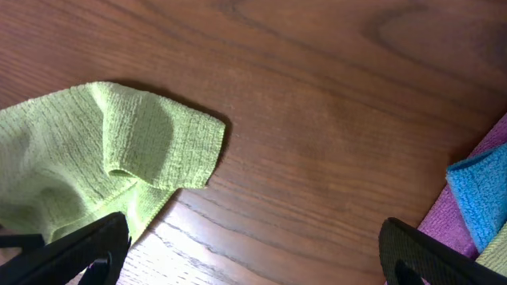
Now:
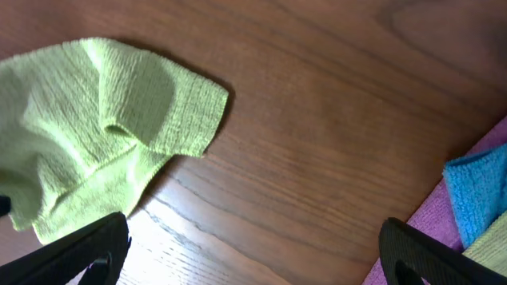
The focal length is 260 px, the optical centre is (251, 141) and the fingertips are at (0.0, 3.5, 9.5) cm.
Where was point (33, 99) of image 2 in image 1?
[45, 142]
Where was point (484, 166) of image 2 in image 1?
[486, 168]
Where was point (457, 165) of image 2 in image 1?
[459, 169]
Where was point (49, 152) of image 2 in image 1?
[56, 191]
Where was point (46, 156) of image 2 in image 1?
[53, 195]
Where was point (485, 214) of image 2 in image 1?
[495, 216]
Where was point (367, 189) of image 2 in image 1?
[373, 199]
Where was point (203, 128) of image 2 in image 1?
[203, 162]
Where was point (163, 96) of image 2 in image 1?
[163, 135]
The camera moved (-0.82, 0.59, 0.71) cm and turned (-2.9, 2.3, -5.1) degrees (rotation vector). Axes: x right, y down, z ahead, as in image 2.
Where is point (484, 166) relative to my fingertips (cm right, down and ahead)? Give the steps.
Same point in image 1: (486, 168)
Lens distortion: small
Corrected for the turn = (486, 168) rotated by (2.9, -2.3, 5.1) degrees = (464, 174)
Disparity in x = 464 - 484 = -20 px
Pixels from centre = 464 - 251 = 213 px
Depth = (focal length * move right - pixels from centre * move ahead) / disparity = (260 * (-0.82) - 213 * 0.71) / (-20) = (-213.2 - 151.23) / (-20) = -364.43 / (-20) = 18.2 cm
Right of the camera ~ 16.5 cm
Down from the camera ~ 1.8 cm
Offset = (right, down, depth) - fingertips = (16.5, 1.8, 18.2) - (0.0, 3.5, 9.5) = (16.5, -1.7, 8.7) cm
Between the fingers? no
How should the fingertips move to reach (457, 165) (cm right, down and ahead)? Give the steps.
Same point in image 1: (459, 169)
Lens distortion: small
Corrected for the turn = (459, 169) rotated by (2.9, -2.3, 5.1) degrees = (439, 172)
Disparity in x = 439 - 457 = -18 px
Pixels from centre = 439 - 251 = 188 px
Depth = (focal length * move right - pixels from centre * move ahead) / disparity = (260 * (-0.82) - 188 * 0.71) / (-18) = (-213.2 - 133.48) / (-18) = -346.68 / (-18) = 19.3 cm
Right of the camera ~ 15.5 cm
Down from the camera ~ 1.8 cm
Offset = (right, down, depth) - fingertips = (15.5, 1.8, 19.3) - (0.0, 3.5, 9.5) = (15.5, -1.7, 9.8) cm
Between the fingers? no
